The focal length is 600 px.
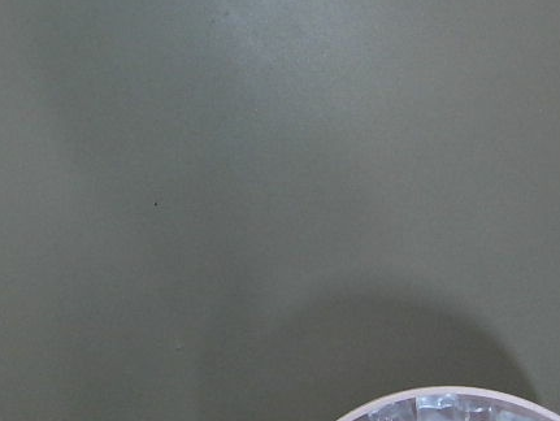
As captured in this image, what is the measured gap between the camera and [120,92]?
1.349 feet

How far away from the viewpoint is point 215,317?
393 mm

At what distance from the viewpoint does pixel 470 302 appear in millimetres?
381

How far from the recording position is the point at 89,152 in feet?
1.34

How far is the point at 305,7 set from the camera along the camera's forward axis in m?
0.41

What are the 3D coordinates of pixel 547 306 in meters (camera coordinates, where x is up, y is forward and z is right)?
(-0.060, 0.377, 0.169)

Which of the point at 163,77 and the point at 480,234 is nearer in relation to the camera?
the point at 480,234

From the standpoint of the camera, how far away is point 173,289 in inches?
15.61

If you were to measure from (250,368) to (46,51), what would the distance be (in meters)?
0.26

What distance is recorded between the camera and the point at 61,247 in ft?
1.33

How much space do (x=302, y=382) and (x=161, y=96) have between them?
211mm

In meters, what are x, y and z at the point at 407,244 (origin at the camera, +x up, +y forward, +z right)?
(-0.022, 0.387, 0.082)

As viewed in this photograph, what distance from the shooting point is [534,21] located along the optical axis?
39.3cm

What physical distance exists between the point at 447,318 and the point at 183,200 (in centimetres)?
18.7

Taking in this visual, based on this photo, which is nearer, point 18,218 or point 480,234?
point 480,234

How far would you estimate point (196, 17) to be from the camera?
412 mm

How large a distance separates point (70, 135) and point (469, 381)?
0.31m

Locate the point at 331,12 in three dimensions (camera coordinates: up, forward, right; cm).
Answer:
(13.4, 40.5, 3.5)

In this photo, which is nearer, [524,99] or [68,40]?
[524,99]

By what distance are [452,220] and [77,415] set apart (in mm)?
274

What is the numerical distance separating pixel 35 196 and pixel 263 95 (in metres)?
0.17
